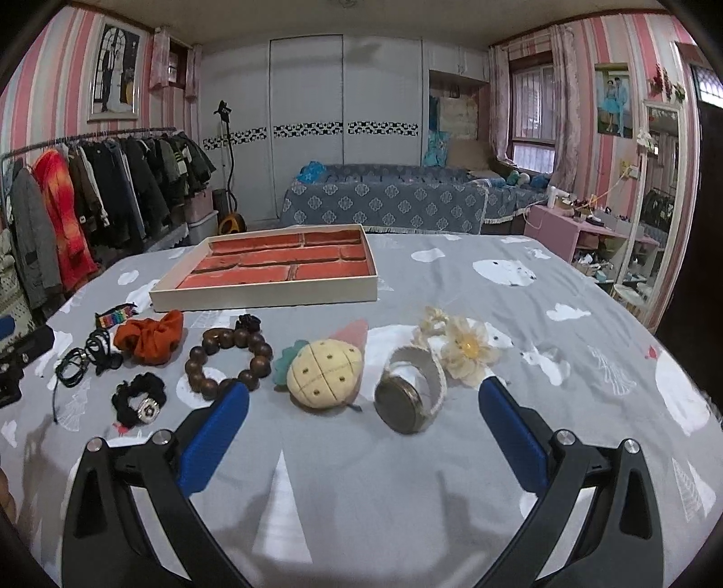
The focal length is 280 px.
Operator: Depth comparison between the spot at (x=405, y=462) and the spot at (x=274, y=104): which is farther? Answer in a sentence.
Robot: The spot at (x=274, y=104) is more distant.
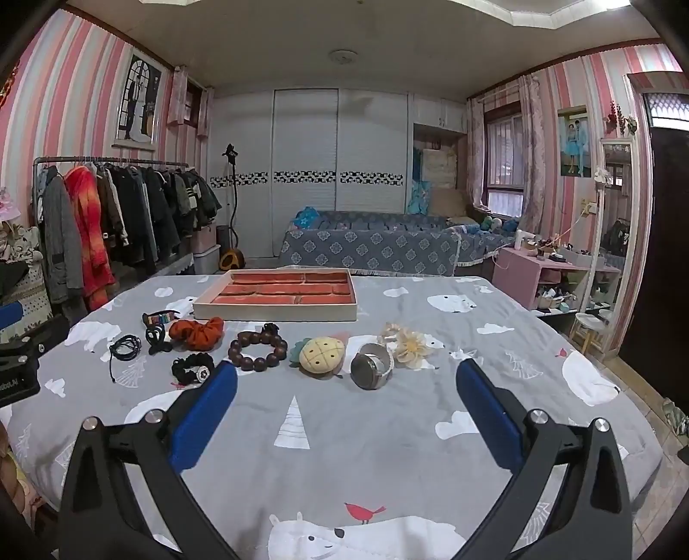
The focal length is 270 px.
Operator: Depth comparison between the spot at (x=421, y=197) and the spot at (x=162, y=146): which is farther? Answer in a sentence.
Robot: The spot at (x=421, y=197) is more distant.
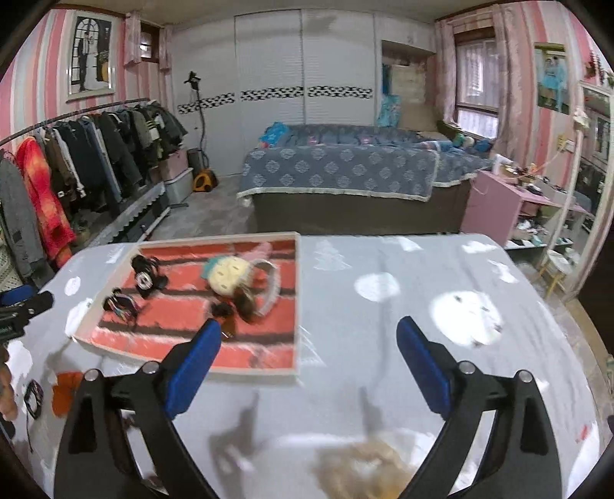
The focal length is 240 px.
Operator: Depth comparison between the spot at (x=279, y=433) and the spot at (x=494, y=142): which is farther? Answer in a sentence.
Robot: The spot at (x=494, y=142) is more distant.
